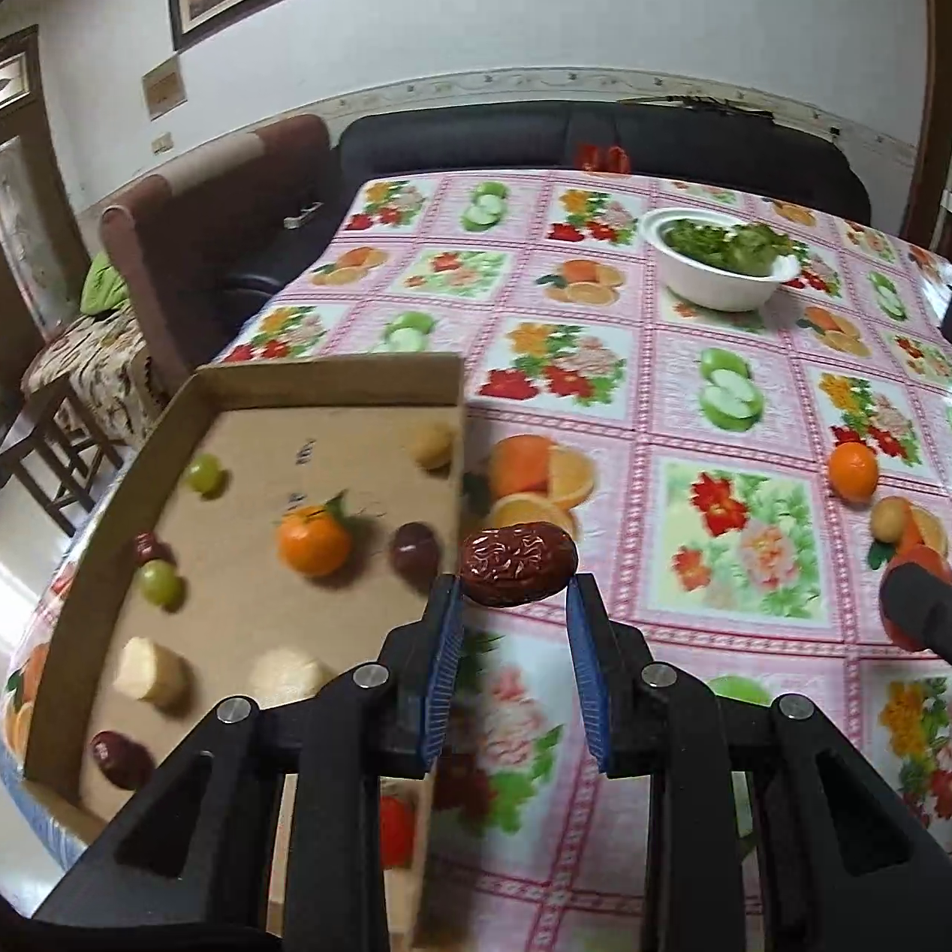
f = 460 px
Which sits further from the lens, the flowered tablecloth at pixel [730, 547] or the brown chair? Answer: The brown chair
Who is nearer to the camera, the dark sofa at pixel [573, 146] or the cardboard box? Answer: The cardboard box
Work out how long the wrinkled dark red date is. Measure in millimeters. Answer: 32 millimeters
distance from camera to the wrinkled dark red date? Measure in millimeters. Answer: 118 millimeters
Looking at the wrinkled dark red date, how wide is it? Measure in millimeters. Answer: 21 millimeters
